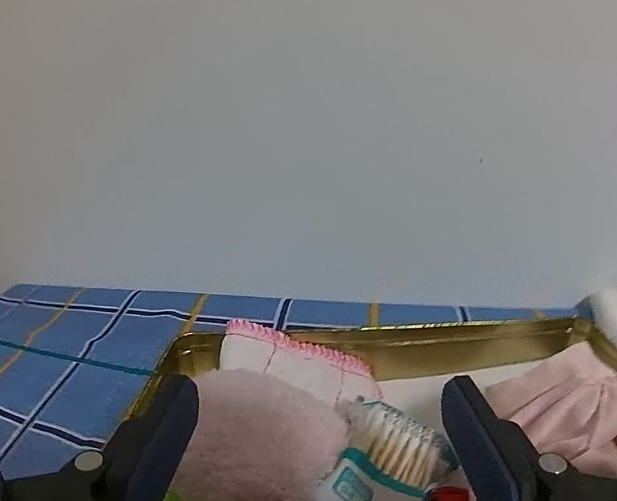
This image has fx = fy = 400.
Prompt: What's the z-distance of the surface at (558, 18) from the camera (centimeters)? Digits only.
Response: 23.8

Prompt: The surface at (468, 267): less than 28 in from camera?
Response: Yes.

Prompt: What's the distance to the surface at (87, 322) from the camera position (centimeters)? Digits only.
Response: 37.6

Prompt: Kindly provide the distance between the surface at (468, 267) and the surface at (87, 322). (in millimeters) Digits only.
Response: 387

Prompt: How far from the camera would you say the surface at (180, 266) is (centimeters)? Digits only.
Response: 39.4

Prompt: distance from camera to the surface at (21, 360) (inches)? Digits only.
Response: 12.3

